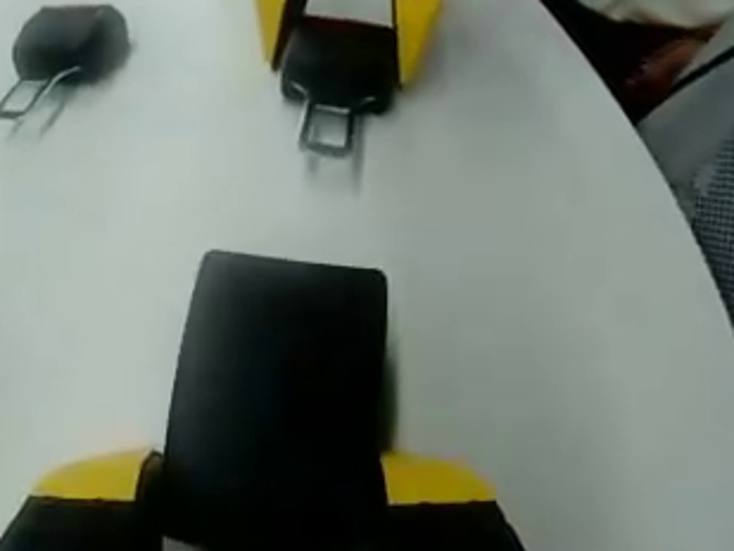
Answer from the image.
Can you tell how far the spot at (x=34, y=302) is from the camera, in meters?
0.137 meters
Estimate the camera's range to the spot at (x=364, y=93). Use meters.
0.207 meters
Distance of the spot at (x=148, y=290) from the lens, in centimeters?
14.8 centimeters
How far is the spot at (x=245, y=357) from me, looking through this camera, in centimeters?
11.2 centimeters
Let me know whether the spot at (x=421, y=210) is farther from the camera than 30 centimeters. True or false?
False
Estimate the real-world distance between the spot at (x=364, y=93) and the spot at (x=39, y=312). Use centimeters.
15.5 centimeters
